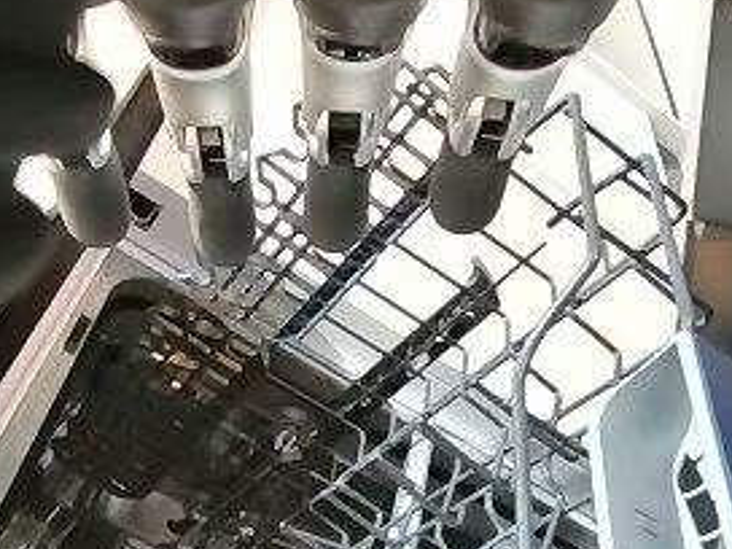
How far away does pixel [227, 324] sit from the point where this was shot?
53.0 centimeters
Estimate depth: pixel [98, 391].
54.6 centimeters
Along the viewing direction, how far away is pixel [257, 318]?
52.9 centimeters
From where the camera sits, does pixel [321, 464] lie nearer than pixel [698, 95]? Yes or no?
no
